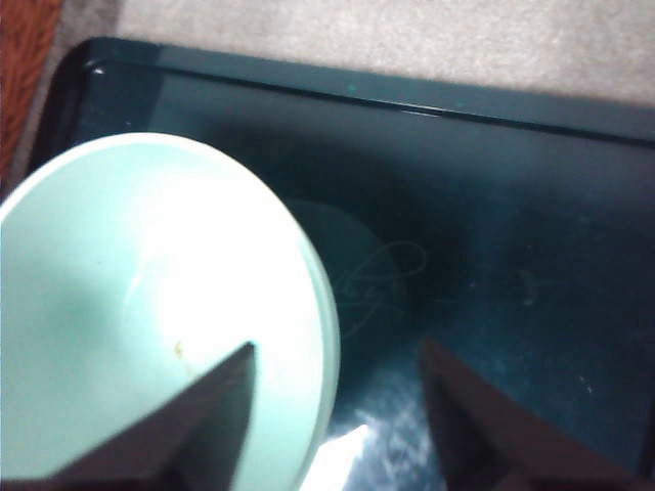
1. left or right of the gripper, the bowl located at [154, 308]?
left
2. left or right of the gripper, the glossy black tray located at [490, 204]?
right
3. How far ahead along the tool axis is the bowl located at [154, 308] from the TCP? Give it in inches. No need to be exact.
2
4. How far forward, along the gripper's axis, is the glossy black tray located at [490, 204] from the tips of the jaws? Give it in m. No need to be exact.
0.04
